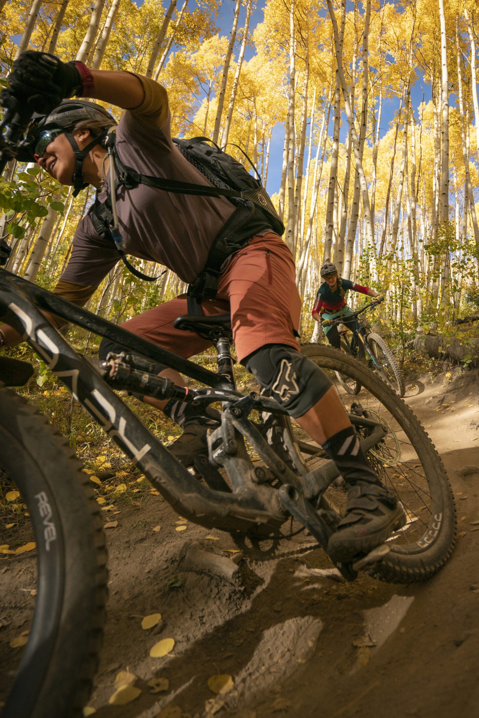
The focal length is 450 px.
In reality, the mountain bike shoe at (365, 522) is 123 mm wide.
The black sock at (350, 457) measures 77 mm across.
The mountain bike helmet at (65, 123) has a width of 231 mm.
The distance from the black sock at (350, 457) to the mountain bike shoe at (365, 522) is 160 mm.
